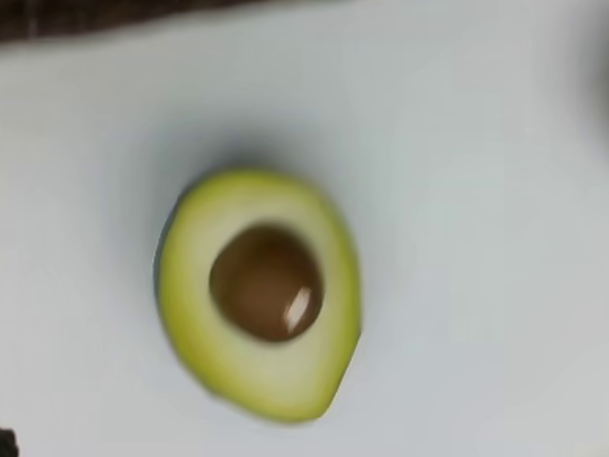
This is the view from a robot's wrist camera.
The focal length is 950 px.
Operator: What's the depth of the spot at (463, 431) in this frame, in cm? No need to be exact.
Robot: 34 centimetres.
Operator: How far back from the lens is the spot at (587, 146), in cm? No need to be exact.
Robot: 33 centimetres.
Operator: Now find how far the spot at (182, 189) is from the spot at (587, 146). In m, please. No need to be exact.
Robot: 0.14 metres.
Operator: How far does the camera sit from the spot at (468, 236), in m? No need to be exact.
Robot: 0.33 metres.
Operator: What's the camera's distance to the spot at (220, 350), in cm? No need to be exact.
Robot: 29 centimetres.
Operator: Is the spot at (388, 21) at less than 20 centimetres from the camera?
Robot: Nope.
